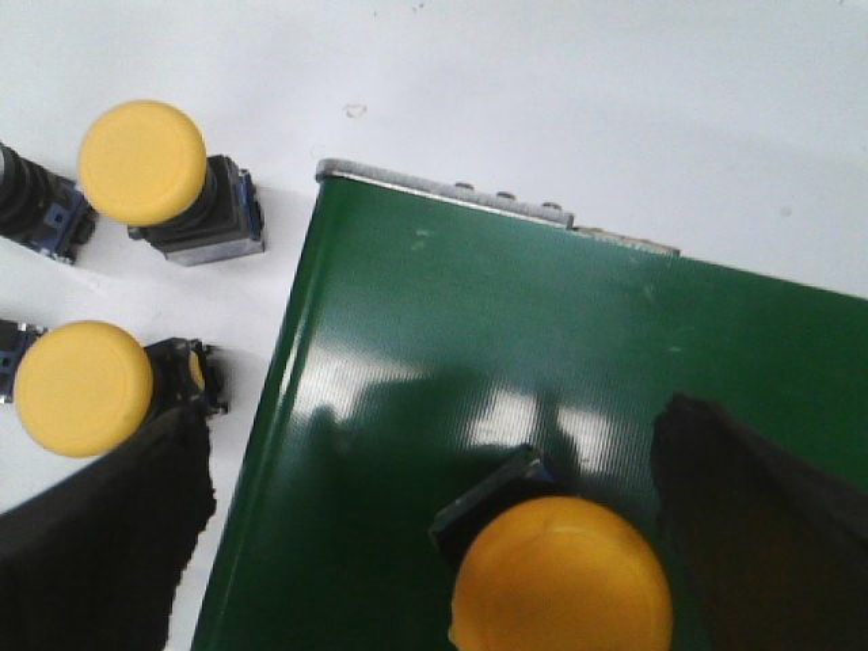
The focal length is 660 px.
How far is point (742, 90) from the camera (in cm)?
28.0
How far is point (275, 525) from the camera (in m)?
0.189
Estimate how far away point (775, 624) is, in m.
0.079
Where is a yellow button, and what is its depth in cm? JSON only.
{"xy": [86, 376], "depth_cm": 18.9}
